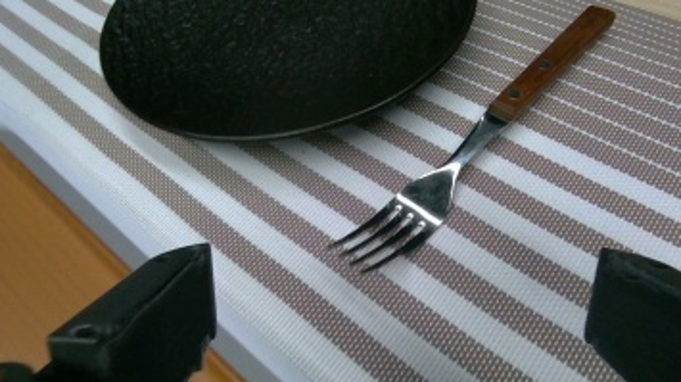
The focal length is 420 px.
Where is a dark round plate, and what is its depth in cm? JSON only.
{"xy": [227, 70], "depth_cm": 23.1}
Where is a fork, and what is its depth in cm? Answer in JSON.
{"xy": [396, 231], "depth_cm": 18.1}
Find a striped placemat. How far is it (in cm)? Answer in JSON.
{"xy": [436, 342], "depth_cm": 15.7}
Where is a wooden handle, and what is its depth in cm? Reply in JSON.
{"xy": [574, 41], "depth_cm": 21.4}
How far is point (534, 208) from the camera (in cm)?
18.0
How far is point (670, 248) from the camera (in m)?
0.17
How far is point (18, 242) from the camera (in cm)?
19.5
